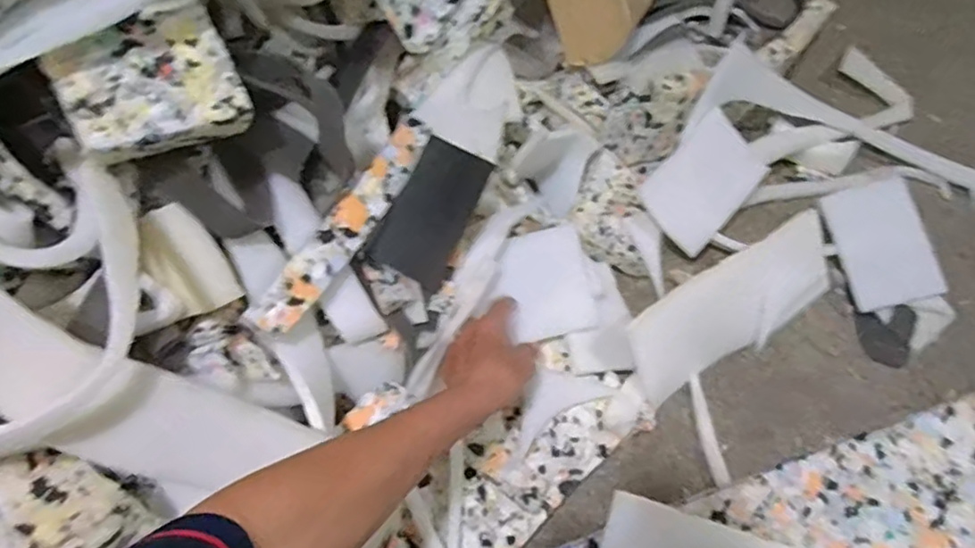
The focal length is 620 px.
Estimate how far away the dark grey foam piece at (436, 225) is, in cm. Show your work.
Endpoints: (461, 149), (399, 272)
Real size ≈ 13.2 cm
Size in pixels = √((461 − 399)² + (272 − 149)²) = 138 px
Depth = focal length × real size / size in pixels = 620 × 13.2 / 138 = 59.3 cm
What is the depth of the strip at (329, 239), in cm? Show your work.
Endpoints: (426, 130), (262, 331)
Real size ≈ 22.9 cm
Size in pixels = √((426 − 262)² + (331 − 130)²) = 259 px
Depth = focal length × real size / size in pixels = 620 × 22.9 / 259 = 54.8 cm
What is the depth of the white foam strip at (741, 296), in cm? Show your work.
Endpoints: (636, 366), (824, 253)
Real size ≈ 24.6 cm
Size in pixels = √((824 − 636)² + (366 − 253)²) = 219 px
Depth = focal length × real size / size in pixels = 620 × 24.6 / 219 = 69.6 cm
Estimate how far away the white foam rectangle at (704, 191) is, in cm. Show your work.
Endpoints: (743, 138), (662, 230)
Real size ≈ 14.5 cm
Size in pixels = √((743 − 662)² + (230 − 138)²) = 123 px
Depth = focal length × real size / size in pixels = 620 × 14.5 / 123 = 73.1 cm
